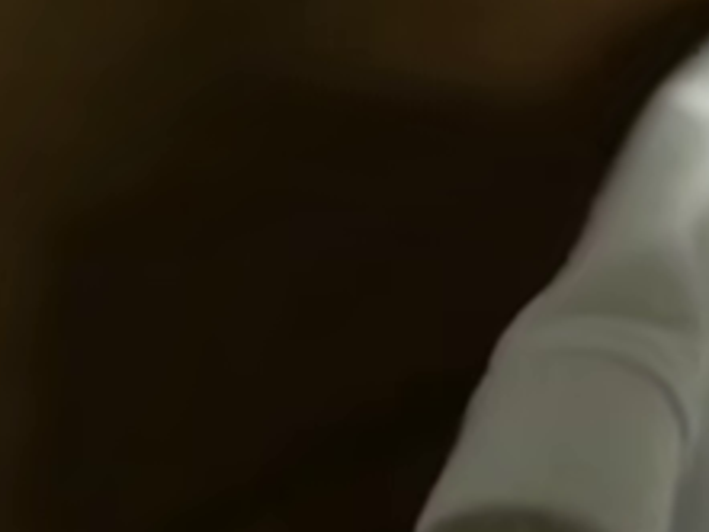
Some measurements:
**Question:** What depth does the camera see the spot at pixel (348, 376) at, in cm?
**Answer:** I'd say 11.3 centimeters.

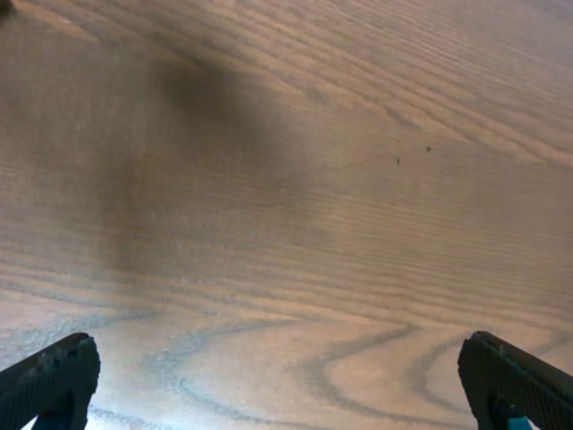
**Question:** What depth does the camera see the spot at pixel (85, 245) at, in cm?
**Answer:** I'd say 25.0 centimeters.

